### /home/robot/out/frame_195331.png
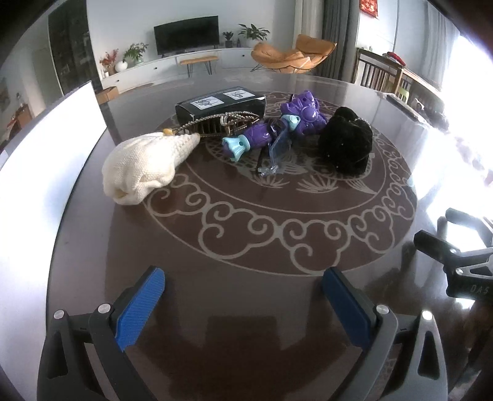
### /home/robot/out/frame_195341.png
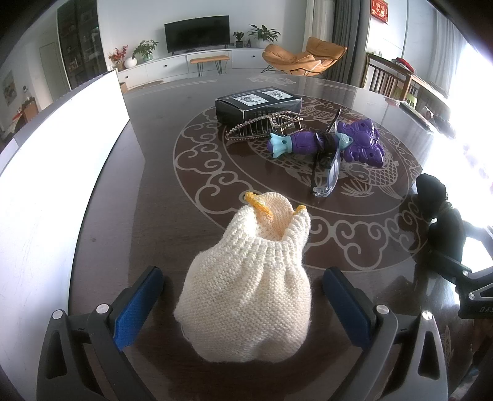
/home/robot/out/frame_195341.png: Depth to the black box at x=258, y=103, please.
Estimated at 18.9 cm.
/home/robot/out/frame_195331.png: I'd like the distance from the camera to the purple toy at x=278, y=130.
I'd estimate 16.5 cm.
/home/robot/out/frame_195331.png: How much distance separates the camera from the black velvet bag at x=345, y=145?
I'd estimate 15.3 cm.
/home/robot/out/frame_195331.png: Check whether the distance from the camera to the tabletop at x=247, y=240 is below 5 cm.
no
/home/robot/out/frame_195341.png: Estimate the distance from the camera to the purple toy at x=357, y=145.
It's about 15.3 cm away.
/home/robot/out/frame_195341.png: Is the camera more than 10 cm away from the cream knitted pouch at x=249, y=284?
no
